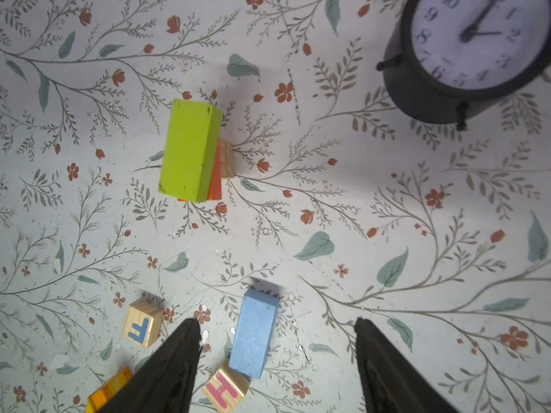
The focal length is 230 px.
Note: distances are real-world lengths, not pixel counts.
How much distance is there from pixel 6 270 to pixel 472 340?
18.51 inches

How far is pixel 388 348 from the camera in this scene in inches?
2.98

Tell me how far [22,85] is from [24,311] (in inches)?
9.45

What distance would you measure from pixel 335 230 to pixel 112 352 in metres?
0.256

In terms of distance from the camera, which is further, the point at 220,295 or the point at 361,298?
the point at 220,295

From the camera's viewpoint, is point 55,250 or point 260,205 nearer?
point 260,205

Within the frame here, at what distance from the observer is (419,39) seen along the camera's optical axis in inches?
5.75

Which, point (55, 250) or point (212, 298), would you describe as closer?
point (212, 298)

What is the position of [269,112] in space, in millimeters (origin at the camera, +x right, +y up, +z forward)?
(-5, 76, 199)

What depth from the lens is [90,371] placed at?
250 mm

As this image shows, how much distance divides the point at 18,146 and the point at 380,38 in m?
0.389

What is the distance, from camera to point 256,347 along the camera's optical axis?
0.192 m

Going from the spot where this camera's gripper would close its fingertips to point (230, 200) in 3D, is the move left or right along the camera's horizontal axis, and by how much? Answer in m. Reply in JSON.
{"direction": "left", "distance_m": 0.040}

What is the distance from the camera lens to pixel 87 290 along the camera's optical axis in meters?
0.248

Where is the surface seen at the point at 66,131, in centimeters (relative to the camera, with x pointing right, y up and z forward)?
(-22.3, 7.5, 24.8)

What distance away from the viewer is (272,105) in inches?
7.80

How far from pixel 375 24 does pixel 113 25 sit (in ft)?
0.823

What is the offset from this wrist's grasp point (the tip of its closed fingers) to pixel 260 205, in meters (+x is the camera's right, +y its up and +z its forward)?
(-0.013, 0.049, 0.108)

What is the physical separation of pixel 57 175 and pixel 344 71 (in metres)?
0.309

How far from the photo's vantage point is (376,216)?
18.2cm

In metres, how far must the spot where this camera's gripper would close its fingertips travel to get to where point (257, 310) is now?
0.102

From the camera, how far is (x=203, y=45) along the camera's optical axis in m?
0.211

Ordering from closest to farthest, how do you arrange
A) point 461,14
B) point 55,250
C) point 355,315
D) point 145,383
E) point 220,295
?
point 145,383 → point 461,14 → point 355,315 → point 220,295 → point 55,250

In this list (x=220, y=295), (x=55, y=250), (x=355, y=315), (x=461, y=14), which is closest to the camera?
(x=461, y=14)

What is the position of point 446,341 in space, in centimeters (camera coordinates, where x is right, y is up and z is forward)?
(12.8, -9.5, 17.4)

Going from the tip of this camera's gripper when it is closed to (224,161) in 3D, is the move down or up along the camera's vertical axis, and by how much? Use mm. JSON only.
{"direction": "up", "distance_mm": 83}

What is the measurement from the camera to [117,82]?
0.762 ft
